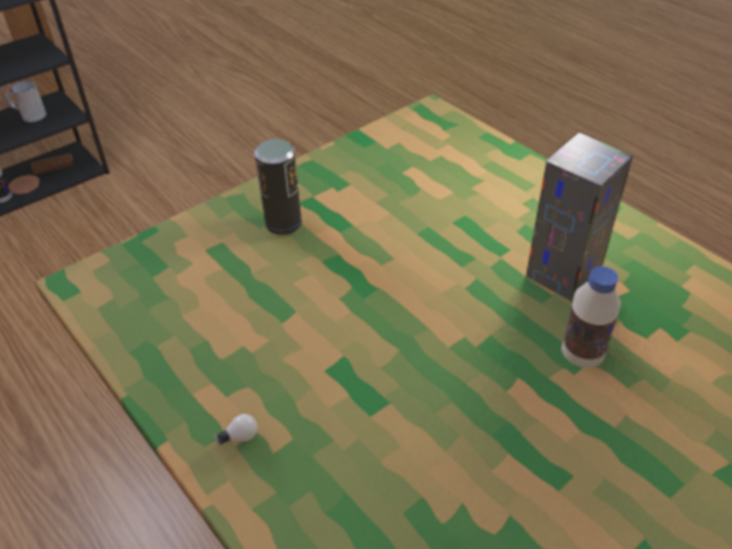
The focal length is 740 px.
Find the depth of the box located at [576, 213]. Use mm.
Approx. 863 mm.
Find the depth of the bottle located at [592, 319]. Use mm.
Approx. 817 mm.
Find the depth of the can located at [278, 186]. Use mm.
Approx. 987 mm.
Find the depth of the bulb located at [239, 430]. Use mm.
Approx. 794 mm.
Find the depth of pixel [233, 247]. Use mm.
Approx. 1038 mm.
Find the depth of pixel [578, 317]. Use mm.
Approx. 830 mm.
